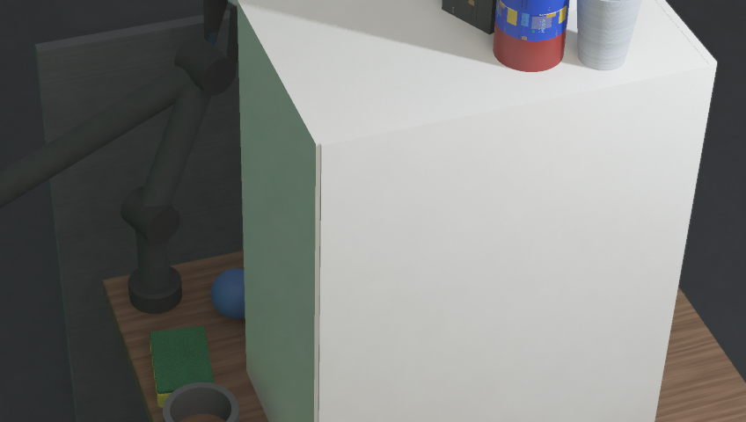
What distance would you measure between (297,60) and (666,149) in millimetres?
416

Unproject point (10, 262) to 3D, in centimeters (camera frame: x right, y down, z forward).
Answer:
(-67.7, 9.6, 355.6)

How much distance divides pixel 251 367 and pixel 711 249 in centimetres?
144.3

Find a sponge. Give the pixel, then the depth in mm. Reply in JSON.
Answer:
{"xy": [179, 360], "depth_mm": 2442}

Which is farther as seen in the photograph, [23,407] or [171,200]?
[23,407]

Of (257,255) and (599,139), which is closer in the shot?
(599,139)

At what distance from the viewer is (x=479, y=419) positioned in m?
2.262

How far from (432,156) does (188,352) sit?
2.023ft

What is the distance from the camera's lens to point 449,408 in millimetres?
2229

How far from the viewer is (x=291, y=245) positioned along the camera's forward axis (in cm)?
209.4

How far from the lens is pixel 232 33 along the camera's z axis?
2549mm

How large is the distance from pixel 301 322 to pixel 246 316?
28.6 cm

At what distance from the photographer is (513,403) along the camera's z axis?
226.4 centimetres

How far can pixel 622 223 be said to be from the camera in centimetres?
213.4

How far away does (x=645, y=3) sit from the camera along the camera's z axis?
2.114 m

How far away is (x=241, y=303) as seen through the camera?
2507 mm

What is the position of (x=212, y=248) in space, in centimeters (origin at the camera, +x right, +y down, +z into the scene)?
(-25.6, 6.0, 304.6)

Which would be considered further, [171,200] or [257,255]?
[171,200]
